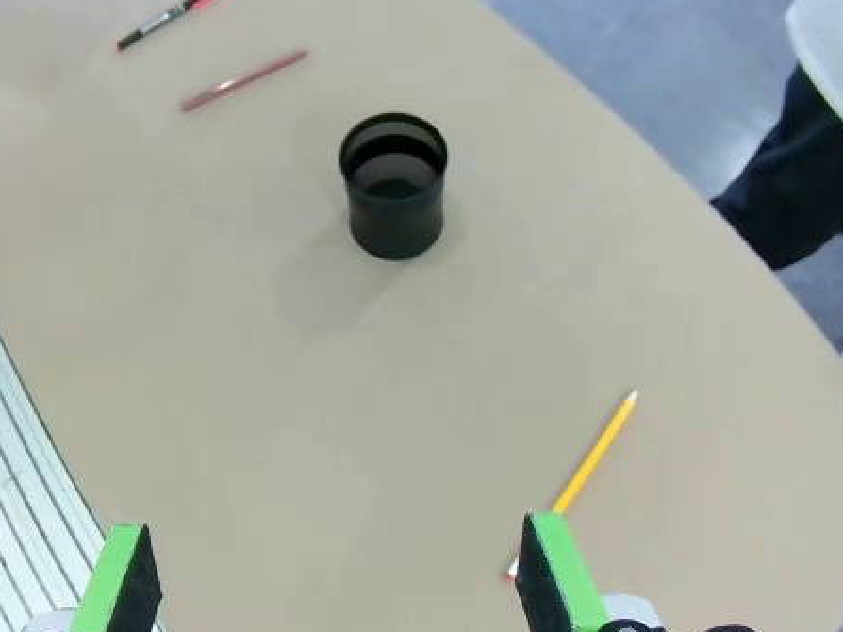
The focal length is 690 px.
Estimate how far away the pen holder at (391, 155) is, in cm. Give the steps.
Actual size ≈ 12.0 cm
Edges: (393, 114), (393, 259)
Apparent size = 259 − 114 = 145 px
Distance = focal length × actual size / apparent size = 690 × 12.0 / 145 = 57.1 cm
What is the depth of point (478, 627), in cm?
47.7
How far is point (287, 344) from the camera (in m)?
0.569
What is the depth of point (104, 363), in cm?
58.2
